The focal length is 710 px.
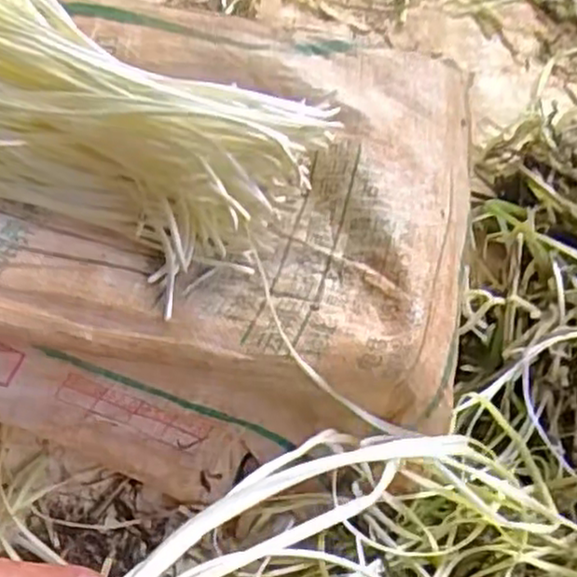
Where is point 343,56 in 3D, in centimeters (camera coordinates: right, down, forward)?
(4.3, -20.1, 67.8)

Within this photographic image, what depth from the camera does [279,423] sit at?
1.796 ft

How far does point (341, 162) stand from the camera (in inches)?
23.28

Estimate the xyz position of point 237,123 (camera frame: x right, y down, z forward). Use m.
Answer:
(-0.038, -0.112, 0.513)

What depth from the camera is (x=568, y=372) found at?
23.92 inches

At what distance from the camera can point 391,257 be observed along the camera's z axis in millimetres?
542

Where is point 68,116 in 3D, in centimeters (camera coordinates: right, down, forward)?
(-16.2, -12.4, 52.3)

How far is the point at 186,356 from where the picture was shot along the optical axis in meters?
0.49

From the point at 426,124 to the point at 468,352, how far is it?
0.647 ft

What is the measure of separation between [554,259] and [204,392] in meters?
0.33

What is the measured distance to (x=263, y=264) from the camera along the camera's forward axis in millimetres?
532

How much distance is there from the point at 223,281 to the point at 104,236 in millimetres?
95

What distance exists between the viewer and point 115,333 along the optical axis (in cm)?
48.3

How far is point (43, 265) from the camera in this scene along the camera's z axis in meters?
0.50

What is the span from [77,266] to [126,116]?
0.365ft

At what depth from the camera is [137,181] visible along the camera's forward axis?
53.3cm

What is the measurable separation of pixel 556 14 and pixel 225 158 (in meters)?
0.69

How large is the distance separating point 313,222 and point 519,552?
29.5 cm
